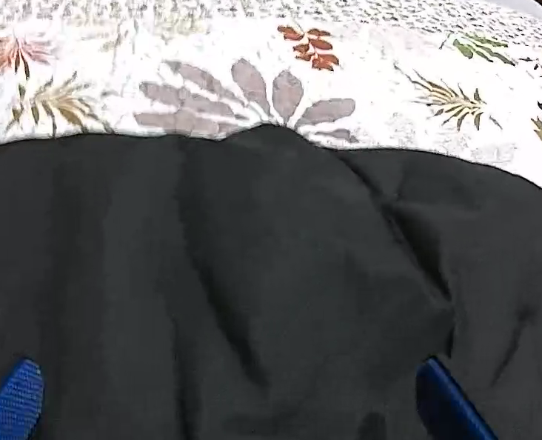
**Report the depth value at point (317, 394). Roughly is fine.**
13 cm

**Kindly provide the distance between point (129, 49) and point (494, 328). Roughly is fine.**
35 cm

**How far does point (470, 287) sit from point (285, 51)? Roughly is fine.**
31 cm

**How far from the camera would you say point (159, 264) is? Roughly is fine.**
15 cm

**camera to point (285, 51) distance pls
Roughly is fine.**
40 cm

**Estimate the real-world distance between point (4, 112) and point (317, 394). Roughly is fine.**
27 cm

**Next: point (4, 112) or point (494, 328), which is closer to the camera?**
Point (494, 328)

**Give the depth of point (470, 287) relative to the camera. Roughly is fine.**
16 cm

